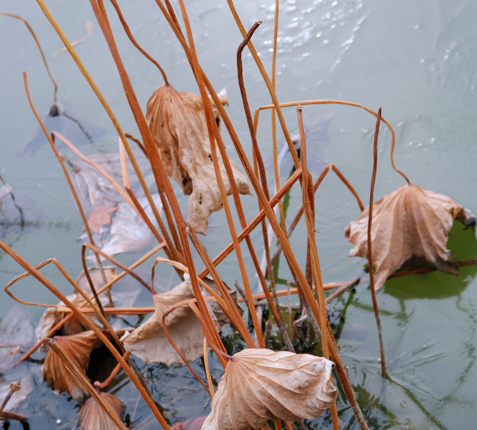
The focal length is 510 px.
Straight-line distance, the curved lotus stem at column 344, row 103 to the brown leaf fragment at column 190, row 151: 29.4 centimeters.
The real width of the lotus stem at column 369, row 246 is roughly 0.7 centimeters.
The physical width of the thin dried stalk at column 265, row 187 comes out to 0.7 centimeters.
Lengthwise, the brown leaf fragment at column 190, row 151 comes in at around 28.3 centimeters.
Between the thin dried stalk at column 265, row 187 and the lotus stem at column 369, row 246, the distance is 20.9 centimeters.
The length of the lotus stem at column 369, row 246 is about 45.6 centimeters.
